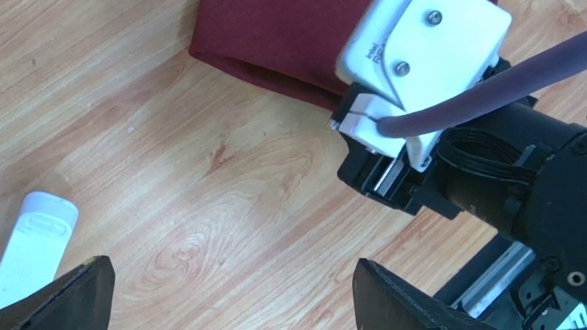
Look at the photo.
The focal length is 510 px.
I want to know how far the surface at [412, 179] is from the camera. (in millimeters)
252 millimeters
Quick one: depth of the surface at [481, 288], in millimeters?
456 millimeters
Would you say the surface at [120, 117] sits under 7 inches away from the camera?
no
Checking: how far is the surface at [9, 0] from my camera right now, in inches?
10.5 inches
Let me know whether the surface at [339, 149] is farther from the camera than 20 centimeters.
yes
